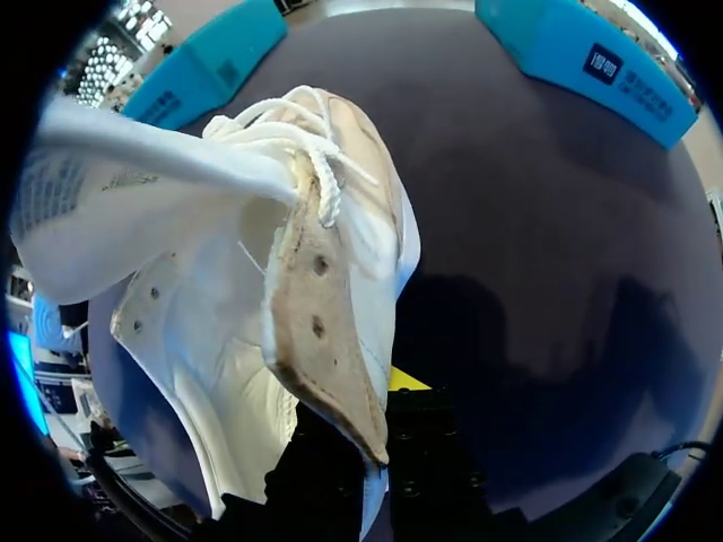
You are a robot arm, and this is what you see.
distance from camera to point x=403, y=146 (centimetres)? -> About 17 cm.
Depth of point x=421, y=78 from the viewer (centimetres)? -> Point x=421, y=78 sits about 18 cm away.
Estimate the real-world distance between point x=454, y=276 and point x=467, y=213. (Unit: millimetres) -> Close to 45 mm.
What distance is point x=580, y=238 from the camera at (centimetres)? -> Depth: 13 cm.
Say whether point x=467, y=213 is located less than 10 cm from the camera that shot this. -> No
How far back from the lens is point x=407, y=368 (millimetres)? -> Its depth is about 140 mm.
